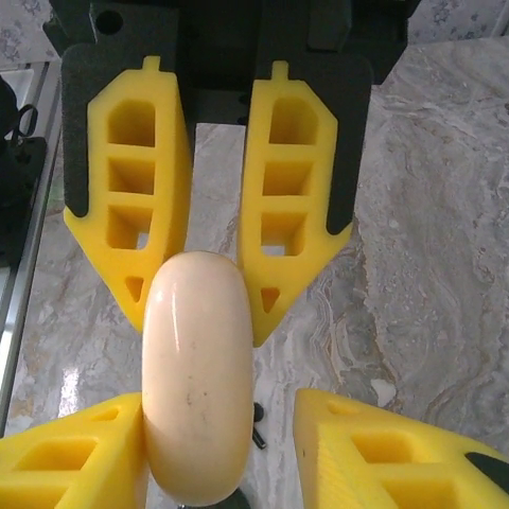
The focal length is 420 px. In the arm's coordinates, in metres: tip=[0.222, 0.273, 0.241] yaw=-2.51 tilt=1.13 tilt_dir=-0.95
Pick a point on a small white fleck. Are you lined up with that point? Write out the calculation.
Small white fleck: pixel (384, 389)
Spot straight below the gripper: (224, 411)
Offset right in the image ≈ 0.126 m
Offset up in the image ≈ 0.089 m
Image right, in the arm's axes = (cos(yaw), sin(yaw)) = (cos(-2.51), sin(-2.51)) = (-0.807, -0.590)
Image up, in the arm's axes = (-sin(yaw), cos(yaw)) = (0.590, -0.807)
Move = offset right × image right + offset up × image up = 0.126 × (-0.807, -0.590) + 0.089 × (0.590, -0.807) = (-0.049, -0.146) m
Target = tip + move = (0.222, 0.273) + (-0.049, -0.146) = (0.173, 0.127) m
Length of the move = √((-0.049)² + (-0.146)²) = 0.154 m
Lined up (within 0.02 m)? 0.154 ≥ 0.02, so no
